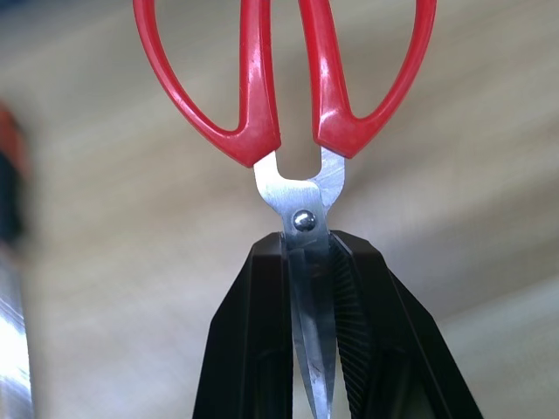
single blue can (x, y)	Single blue can not found
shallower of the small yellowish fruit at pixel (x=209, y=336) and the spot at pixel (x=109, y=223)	Can't see any small yellowish fruit
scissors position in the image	(x=259, y=105)
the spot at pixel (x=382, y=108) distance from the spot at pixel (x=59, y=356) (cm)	15.4
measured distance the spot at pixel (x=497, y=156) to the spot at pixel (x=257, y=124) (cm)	9.6
